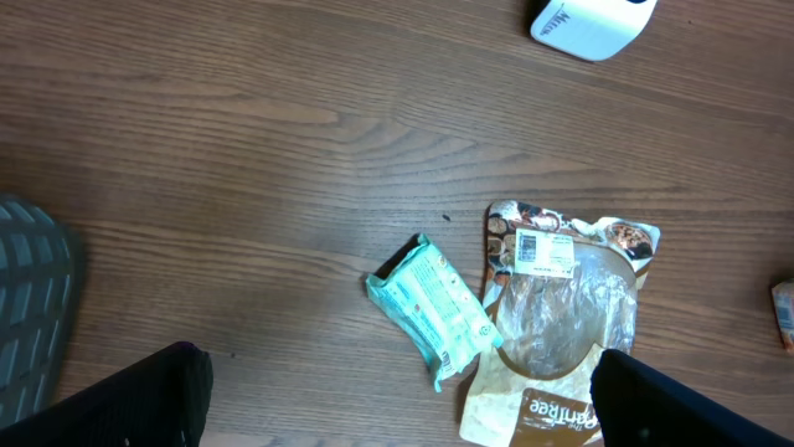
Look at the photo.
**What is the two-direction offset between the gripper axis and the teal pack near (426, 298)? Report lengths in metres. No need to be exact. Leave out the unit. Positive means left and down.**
(-0.02, 0.13)

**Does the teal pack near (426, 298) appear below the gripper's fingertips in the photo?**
no

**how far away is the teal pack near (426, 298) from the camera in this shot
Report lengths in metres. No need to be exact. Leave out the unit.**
0.34

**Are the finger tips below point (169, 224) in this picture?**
yes

